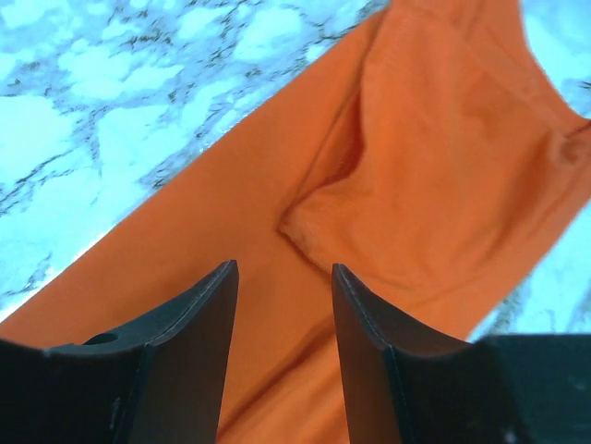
**Camera-to-point (210, 400) range? Say it as you would aloud.**
Ten centimetres

**Camera-to-point (329, 52) range? Say it as you would aloud.**
Twenty centimetres

**Camera-to-point (57, 253) range? Say it as you would aloud.**
Seventeen centimetres

**Camera-to-point (171, 339) range? Say it as you would aloud.**
Seven centimetres

**Camera-to-point (541, 251) range? Say it as you would aloud.**
Twenty-five centimetres

